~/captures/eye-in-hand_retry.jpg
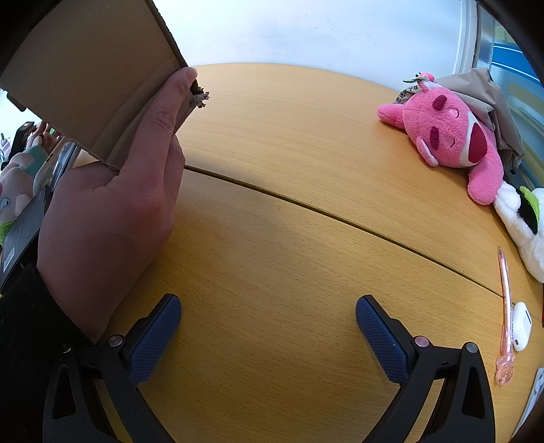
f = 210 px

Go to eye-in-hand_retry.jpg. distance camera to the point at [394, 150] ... 22 cm
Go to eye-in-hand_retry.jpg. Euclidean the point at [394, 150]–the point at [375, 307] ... 23 cm
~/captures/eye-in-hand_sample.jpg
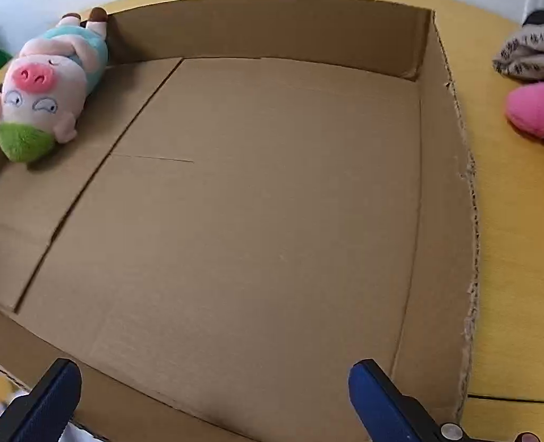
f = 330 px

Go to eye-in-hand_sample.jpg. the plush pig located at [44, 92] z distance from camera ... 24 cm
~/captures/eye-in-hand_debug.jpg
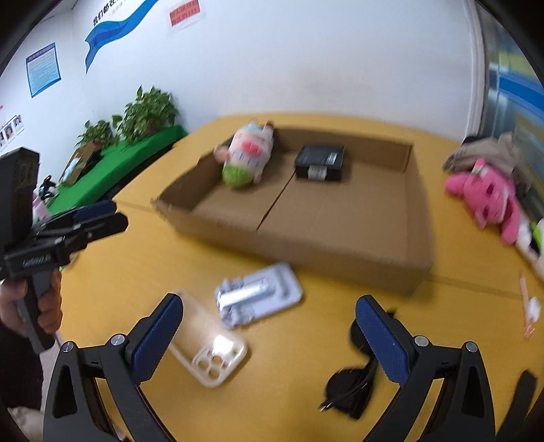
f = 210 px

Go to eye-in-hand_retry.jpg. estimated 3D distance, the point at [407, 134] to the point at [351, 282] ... 30 cm
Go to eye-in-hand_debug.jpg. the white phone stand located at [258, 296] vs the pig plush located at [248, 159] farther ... the pig plush
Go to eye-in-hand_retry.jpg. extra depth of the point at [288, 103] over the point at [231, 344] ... 20 cm
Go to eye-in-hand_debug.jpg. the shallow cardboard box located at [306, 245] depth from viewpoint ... 23 cm
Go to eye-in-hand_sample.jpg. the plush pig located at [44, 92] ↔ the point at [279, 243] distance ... 26 cm
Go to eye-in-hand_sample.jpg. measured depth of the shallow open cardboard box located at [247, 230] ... 21 cm
